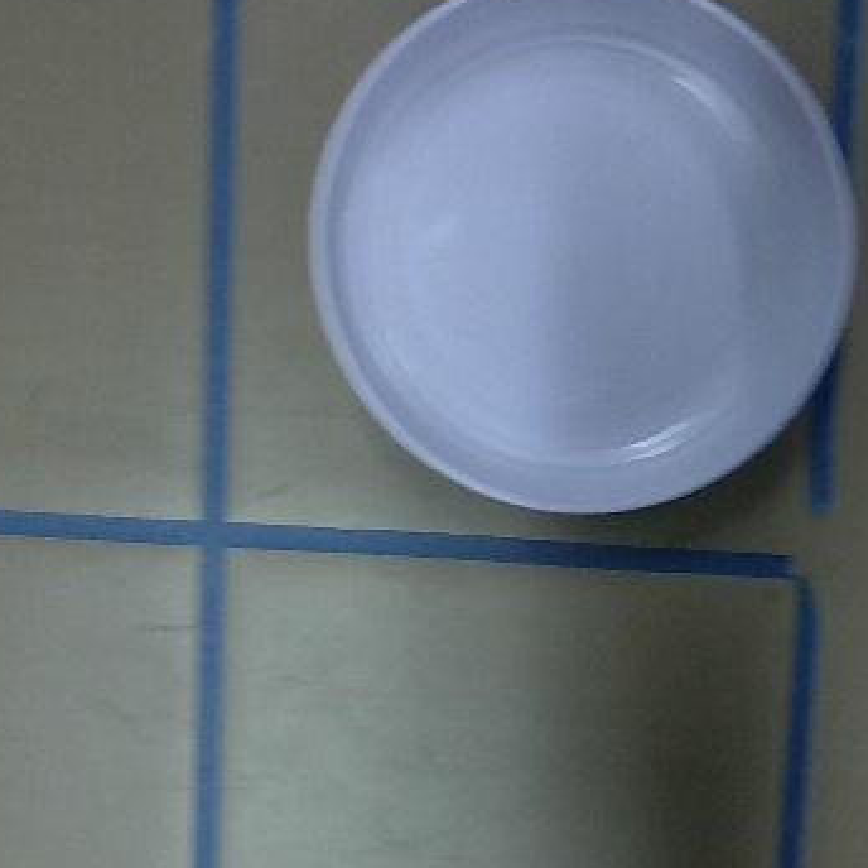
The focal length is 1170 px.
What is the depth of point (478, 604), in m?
0.473
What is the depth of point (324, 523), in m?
0.469
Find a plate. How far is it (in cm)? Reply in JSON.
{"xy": [581, 210], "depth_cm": 45.3}
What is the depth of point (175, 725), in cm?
47.6
